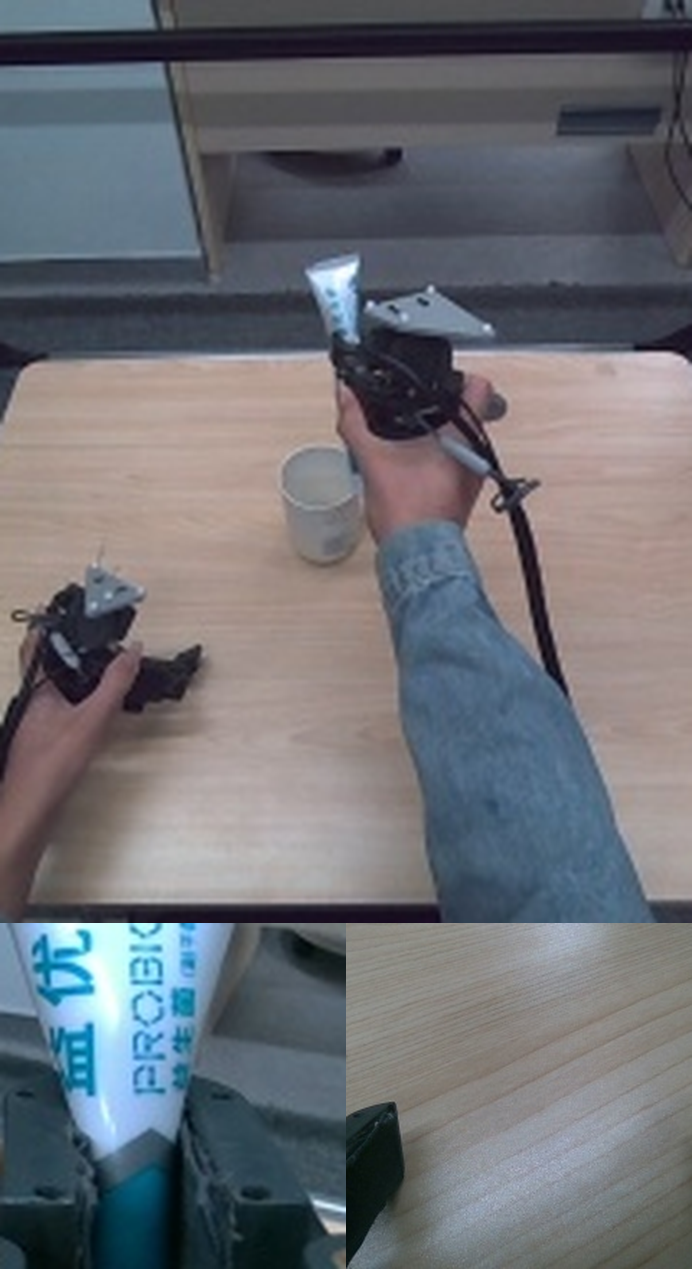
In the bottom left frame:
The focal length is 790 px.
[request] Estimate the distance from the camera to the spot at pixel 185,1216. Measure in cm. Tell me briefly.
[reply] Approximately 9.1 cm.
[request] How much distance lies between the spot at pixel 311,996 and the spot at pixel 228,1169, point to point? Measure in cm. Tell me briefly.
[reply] It's about 188.0 cm.
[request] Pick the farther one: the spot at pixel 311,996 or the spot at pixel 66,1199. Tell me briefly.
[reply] I'd go with the spot at pixel 311,996.
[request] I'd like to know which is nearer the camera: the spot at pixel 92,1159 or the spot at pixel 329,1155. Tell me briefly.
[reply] the spot at pixel 92,1159
